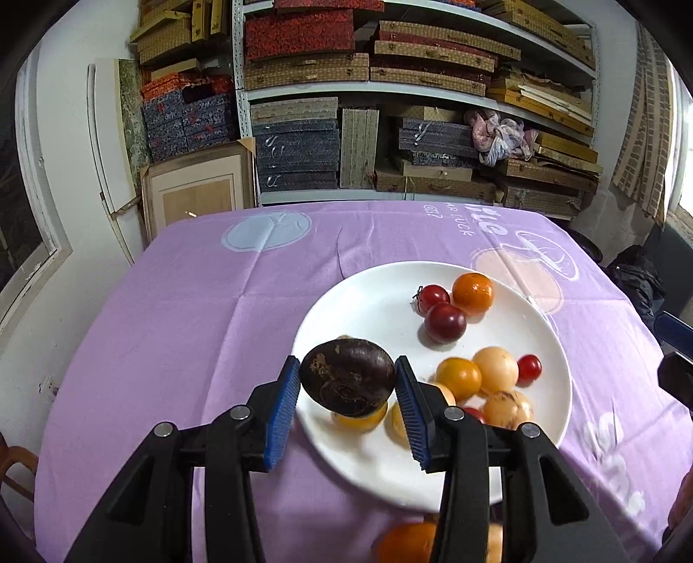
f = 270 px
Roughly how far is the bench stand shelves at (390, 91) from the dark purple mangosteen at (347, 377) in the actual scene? The distance is about 1.186 m.
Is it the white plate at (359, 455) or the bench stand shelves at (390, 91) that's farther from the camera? the bench stand shelves
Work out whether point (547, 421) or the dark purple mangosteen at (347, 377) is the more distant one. Point (547, 421) is further.
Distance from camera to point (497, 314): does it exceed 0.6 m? no
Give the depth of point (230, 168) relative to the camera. It's 1.000 m away.
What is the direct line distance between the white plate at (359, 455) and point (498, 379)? Roughly 0.125 m in a straight line.
